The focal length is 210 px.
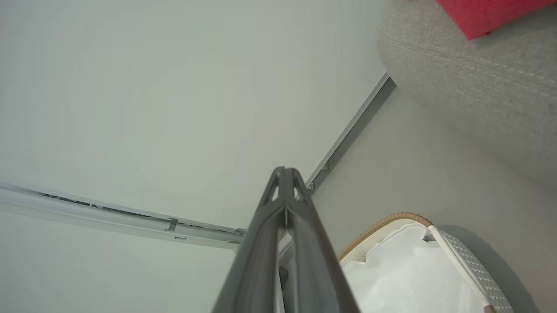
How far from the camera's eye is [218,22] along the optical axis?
1.670 feet

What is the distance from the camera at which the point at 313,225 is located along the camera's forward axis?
7.2 cm

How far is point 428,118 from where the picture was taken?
54.6 cm

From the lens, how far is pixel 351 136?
31.63 inches

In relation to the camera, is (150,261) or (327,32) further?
(150,261)

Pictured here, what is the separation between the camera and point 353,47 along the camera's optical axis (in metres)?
0.583

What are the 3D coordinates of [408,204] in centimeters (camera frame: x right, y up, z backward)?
(32.5, -12.2, -52.7)

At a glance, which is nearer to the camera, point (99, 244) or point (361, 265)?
point (361, 265)

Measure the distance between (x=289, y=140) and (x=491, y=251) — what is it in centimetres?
54.4

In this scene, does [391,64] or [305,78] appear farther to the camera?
[305,78]

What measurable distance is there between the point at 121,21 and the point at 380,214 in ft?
2.650

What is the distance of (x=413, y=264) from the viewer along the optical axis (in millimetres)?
419

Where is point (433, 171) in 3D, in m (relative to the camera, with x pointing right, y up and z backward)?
(0.367, -0.037, -0.497)

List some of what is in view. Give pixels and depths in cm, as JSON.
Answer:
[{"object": "clothing", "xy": [487, 15], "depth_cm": 13.8}]

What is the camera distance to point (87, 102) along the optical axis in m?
0.550

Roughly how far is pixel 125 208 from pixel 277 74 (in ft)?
2.372

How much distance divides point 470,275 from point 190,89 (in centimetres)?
67.7

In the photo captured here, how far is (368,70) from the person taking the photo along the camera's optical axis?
625mm
